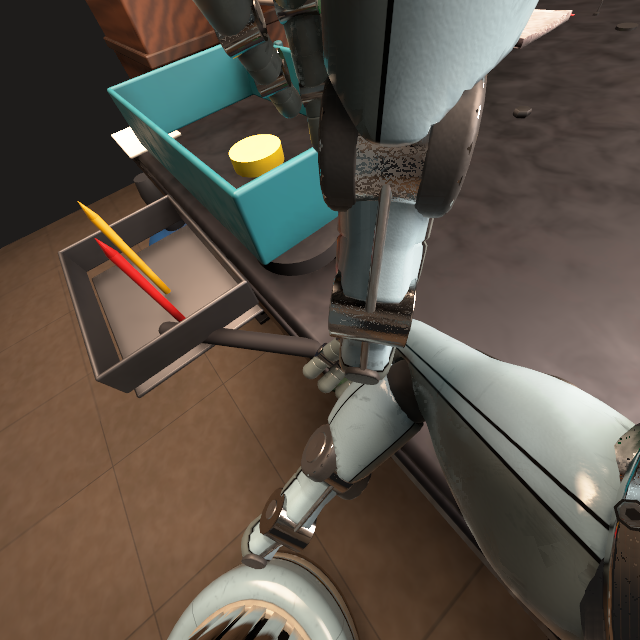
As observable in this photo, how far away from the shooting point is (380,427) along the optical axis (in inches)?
3.93

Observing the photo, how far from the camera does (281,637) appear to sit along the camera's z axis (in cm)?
55.5

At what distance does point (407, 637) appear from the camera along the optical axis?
71.2 centimetres

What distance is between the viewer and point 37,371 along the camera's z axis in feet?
4.408

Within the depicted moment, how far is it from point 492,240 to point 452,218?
6.2cm

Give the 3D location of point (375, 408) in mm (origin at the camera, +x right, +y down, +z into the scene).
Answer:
(21, 33, 101)

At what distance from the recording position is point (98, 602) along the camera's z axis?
837mm

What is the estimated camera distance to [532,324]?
27.6cm

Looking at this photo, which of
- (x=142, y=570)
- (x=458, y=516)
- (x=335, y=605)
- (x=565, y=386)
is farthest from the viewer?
(x=142, y=570)

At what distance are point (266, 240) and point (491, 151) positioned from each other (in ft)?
1.350

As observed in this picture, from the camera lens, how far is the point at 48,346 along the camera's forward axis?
1421 millimetres

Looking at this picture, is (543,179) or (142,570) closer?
(543,179)

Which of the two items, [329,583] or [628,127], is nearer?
[628,127]

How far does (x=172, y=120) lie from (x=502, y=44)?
772 millimetres

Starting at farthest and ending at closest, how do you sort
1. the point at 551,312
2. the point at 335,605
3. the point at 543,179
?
the point at 335,605 → the point at 543,179 → the point at 551,312

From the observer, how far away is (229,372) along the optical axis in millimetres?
1196

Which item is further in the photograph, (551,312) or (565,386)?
(551,312)

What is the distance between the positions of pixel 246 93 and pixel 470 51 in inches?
32.42

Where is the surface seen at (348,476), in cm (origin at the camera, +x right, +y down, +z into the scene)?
(1.1, 6.2, 10.6)

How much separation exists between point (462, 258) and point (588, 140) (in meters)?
0.333

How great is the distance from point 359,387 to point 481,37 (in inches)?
3.85

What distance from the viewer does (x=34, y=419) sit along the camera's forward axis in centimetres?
120.4

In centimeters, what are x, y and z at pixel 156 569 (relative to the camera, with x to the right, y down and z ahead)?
(-52.2, 79.7, 86.1)
